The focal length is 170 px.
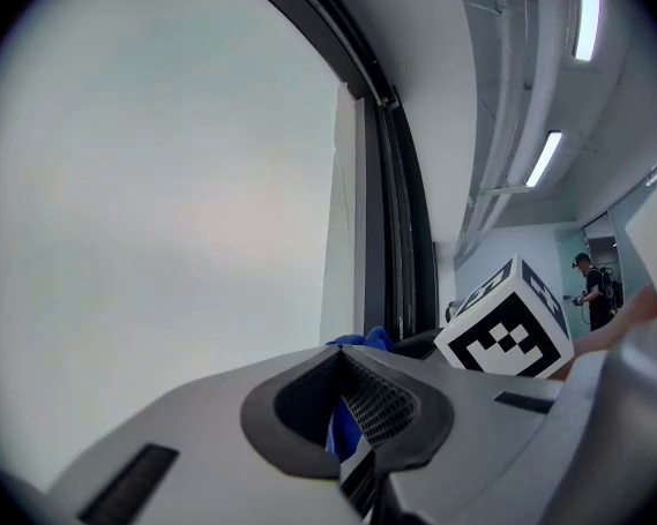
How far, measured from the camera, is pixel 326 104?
0.875 feet

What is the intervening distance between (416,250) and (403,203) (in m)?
0.084

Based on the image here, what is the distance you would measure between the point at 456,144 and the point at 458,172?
20.1 cm

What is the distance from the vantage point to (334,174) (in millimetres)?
260

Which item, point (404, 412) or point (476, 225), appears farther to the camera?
point (476, 225)

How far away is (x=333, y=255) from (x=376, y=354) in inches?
6.50

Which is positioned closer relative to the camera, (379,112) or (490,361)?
(490,361)

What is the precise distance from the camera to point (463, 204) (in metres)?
0.947

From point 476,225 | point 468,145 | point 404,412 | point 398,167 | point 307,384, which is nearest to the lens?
point 404,412

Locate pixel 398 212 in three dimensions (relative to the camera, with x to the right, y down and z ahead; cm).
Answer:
(11.7, -8.3, 27.0)

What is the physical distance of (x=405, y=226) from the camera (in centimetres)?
26.1

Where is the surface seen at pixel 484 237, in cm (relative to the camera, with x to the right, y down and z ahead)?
(226.2, -37.0, 197.9)

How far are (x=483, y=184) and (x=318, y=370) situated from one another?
62.35 inches

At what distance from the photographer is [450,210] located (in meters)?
1.052

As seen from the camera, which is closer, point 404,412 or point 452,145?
point 404,412

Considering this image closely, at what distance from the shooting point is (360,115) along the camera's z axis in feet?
1.148

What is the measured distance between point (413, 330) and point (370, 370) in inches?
7.51

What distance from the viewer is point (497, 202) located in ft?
3.691

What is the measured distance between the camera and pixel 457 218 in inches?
45.34

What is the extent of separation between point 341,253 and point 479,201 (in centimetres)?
168.5

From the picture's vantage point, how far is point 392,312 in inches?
9.67

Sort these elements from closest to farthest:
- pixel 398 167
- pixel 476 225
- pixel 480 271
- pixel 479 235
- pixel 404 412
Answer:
pixel 404 412 → pixel 398 167 → pixel 476 225 → pixel 479 235 → pixel 480 271

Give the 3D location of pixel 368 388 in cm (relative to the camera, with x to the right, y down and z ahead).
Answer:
(1.9, 6.3, 7.4)
